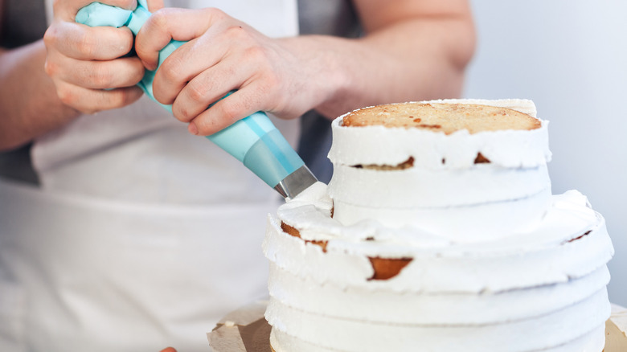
At its longest, the top cake layer at [448, 138] measures roughly 16.0cm.
